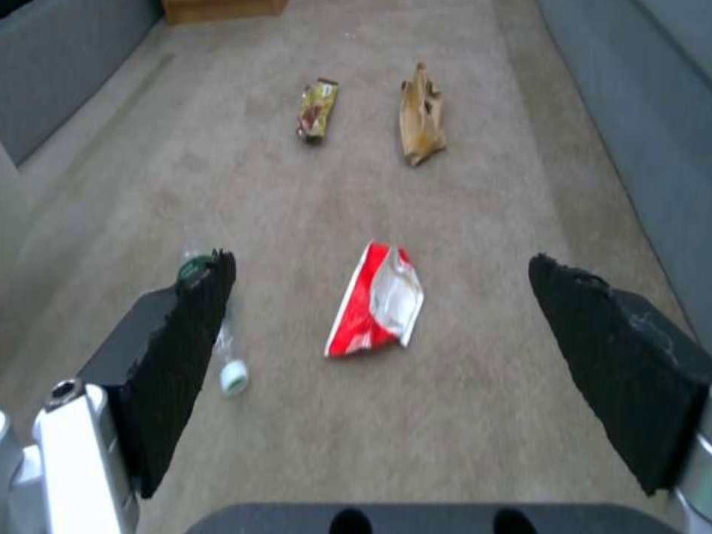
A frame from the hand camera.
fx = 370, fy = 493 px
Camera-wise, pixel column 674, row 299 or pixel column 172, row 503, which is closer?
pixel column 172, row 503
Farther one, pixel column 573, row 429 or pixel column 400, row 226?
pixel column 400, row 226
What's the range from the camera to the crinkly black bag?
not found
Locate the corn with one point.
not in this picture
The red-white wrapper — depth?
about 45.0 cm
